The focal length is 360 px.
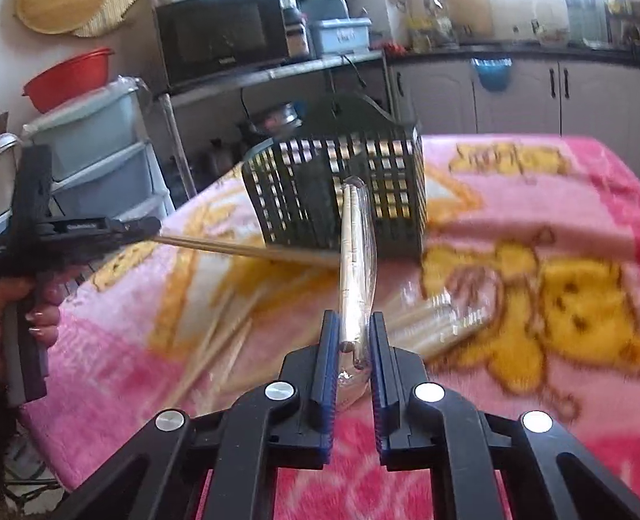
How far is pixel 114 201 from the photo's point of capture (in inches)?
32.91

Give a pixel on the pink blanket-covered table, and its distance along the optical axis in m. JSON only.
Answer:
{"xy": [613, 427], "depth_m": 0.138}

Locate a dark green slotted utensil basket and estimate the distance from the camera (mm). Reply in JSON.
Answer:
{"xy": [311, 189], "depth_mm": 334}

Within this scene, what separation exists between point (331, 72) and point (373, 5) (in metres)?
0.50

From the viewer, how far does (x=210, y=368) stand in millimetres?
271

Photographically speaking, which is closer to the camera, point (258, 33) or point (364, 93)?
point (258, 33)

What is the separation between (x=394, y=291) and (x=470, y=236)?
0.12m

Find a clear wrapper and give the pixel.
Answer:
[352, 261]

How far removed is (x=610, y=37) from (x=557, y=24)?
1.051ft

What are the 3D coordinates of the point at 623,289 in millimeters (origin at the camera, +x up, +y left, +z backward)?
(-32, -258, -221)

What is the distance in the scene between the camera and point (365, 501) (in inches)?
6.21

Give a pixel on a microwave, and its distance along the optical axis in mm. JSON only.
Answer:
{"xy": [223, 36], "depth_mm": 856}

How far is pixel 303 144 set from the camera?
385mm

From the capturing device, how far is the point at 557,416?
6.37 inches

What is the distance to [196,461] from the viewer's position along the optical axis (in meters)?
0.07

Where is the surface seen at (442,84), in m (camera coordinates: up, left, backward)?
(0.819, -0.563, -1.440)

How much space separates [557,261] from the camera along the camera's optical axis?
277mm

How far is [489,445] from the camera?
0.210 ft

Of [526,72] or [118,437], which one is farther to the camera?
[526,72]

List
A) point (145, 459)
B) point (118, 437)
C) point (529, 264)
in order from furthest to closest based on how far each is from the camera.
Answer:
1. point (529, 264)
2. point (118, 437)
3. point (145, 459)

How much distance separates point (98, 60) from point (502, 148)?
39.62 inches
